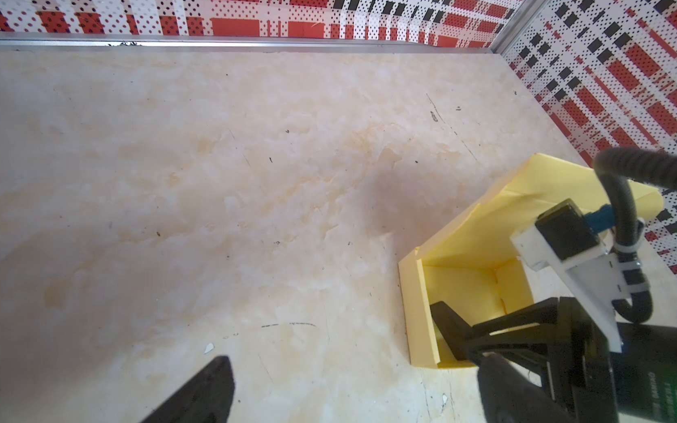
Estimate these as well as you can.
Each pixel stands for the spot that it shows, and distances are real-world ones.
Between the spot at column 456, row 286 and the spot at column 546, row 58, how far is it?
0.666 m
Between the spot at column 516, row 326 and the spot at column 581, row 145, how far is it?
0.645 m
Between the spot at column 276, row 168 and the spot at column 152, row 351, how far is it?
0.190 m
